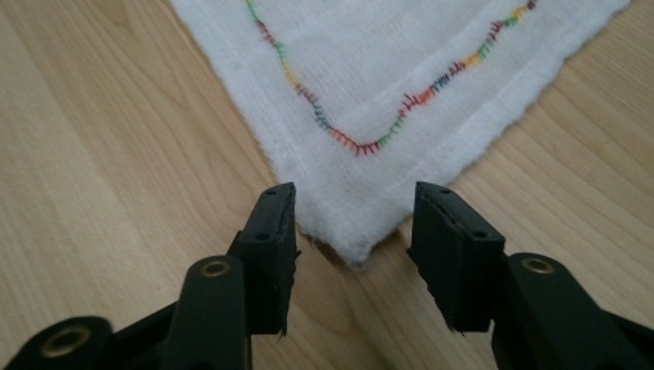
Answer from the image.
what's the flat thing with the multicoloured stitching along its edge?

a cloth or small towel

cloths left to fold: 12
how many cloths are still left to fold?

there are 12 cloths left to fold.

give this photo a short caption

gripper reaching for a cloth corner

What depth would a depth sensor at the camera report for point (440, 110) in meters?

0.135

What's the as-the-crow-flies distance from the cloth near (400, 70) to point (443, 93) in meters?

0.020

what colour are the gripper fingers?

black

